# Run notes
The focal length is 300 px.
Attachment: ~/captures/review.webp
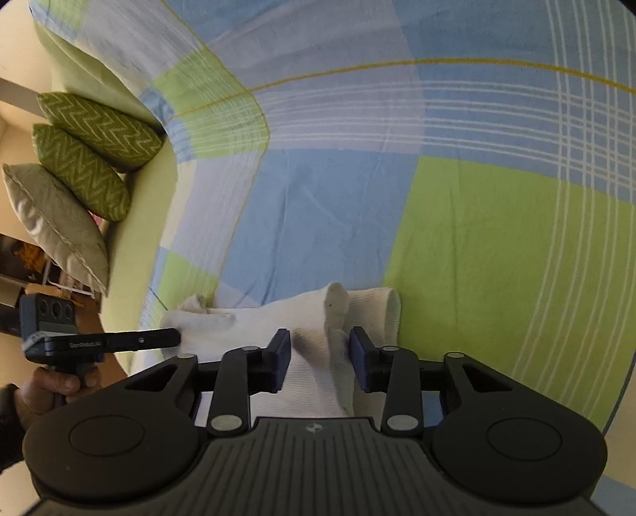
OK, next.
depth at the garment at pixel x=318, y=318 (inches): 5.9
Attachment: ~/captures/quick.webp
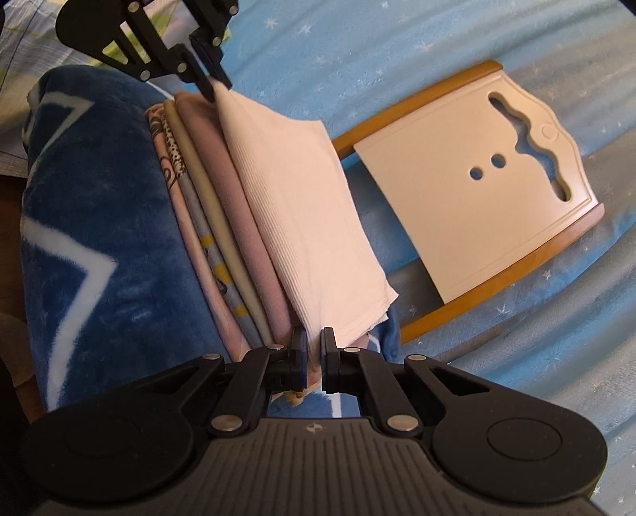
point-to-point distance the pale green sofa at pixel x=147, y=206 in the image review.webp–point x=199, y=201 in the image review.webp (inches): 10.8
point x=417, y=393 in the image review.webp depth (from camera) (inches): 2.8
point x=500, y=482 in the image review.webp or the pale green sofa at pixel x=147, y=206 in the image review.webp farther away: pale green sofa at pixel x=147, y=206 in the image review.webp
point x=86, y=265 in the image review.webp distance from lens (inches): 22.8
